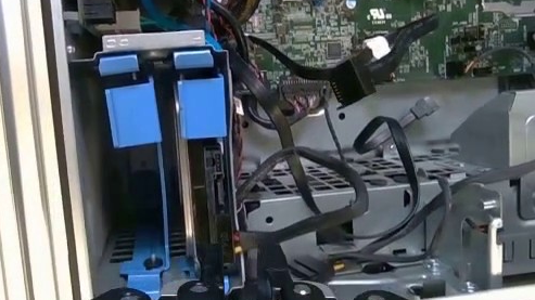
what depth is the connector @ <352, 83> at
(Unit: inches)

5.8 inches.

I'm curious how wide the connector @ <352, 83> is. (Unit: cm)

1.4 centimetres.

